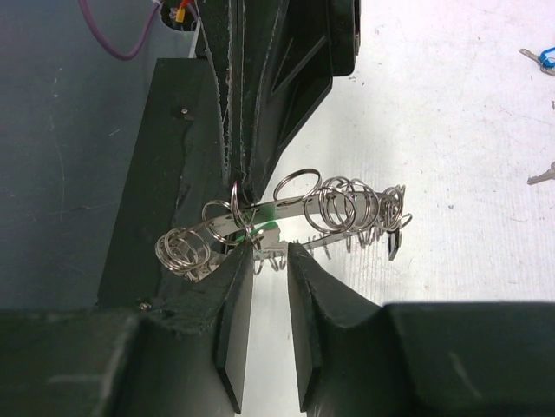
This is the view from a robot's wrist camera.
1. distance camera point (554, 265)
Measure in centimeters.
The depth is 34.4 cm.
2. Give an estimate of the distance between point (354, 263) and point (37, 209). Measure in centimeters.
Roughly 38.2 cm in a straight line.
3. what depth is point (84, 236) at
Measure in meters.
Roughly 0.397 m.
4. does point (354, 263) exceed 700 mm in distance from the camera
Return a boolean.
False
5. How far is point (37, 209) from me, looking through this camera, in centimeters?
About 41.3 cm.
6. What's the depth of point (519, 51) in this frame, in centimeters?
Roughly 42.7 cm.
